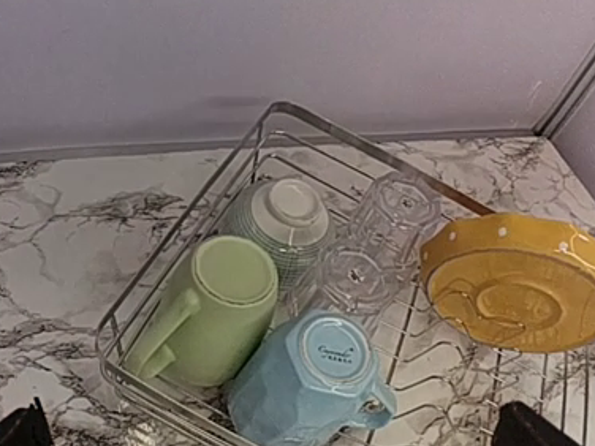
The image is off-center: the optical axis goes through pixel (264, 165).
Prompt: With axes x right, y up, z backward, give the vector in millimeters that goes from the camera to the light blue mug.
Response: (26, -127, -291)

Prompt: State the position of the pale green cup relative to the fingertips of the gripper as x, y, z values in millimeters, with the camera axes being x right, y up, z backward.
Response: (-35, -45, -236)

